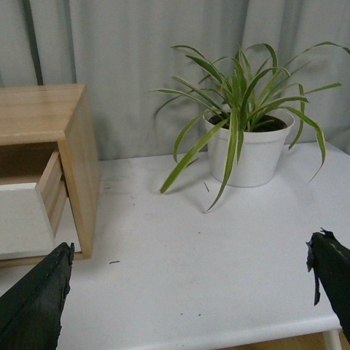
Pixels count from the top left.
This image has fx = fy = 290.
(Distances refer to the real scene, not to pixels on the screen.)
A straight line from point x=183, y=205 to point x=276, y=275 would be 209 mm long.
Point x=345, y=326 lies at a distance from point x=126, y=67 of about 606 mm.
The distance from the camera to point x=183, y=205 is 566 mm.
The actual distance between point x=9, y=223 and point x=153, y=44 is close to 467 mm.
